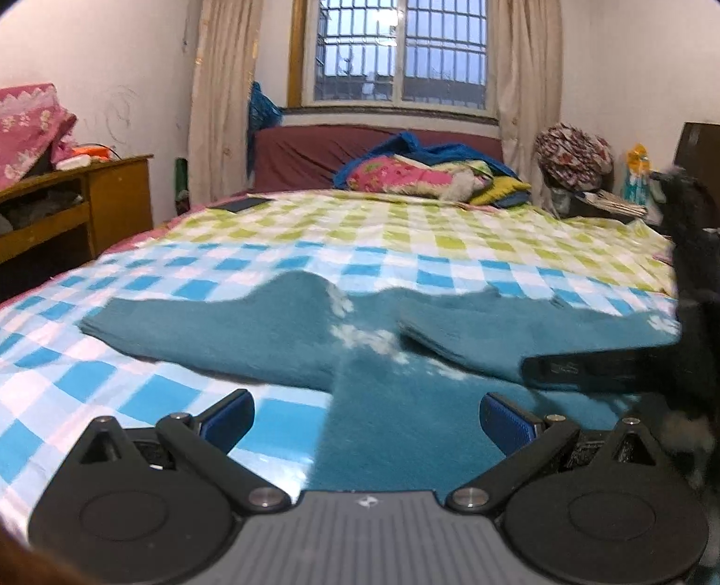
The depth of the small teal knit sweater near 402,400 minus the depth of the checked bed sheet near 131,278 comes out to -27.3 cm.
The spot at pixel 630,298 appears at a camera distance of 51.0 cm.
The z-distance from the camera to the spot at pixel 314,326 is 31.9 cm.
